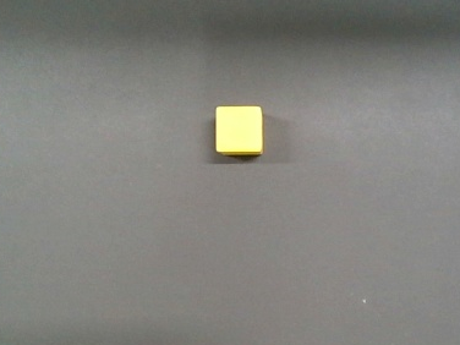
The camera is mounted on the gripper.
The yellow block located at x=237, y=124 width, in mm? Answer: 51 millimeters.
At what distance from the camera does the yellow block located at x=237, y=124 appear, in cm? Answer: 52.0 centimeters.
